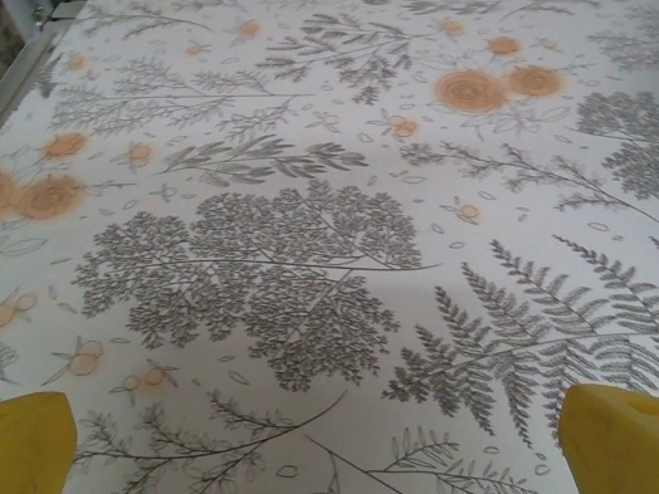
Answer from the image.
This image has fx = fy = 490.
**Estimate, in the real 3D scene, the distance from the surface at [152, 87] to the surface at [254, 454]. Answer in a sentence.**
The surface at [152, 87] and the surface at [254, 454] sit about 22.9 centimetres from each other.

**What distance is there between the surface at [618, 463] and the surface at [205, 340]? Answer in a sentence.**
The segment joining the surface at [618, 463] and the surface at [205, 340] has a length of 15.4 centimetres.

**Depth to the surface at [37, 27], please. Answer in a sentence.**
The camera's distance to the surface at [37, 27] comes out to 39.1 centimetres.

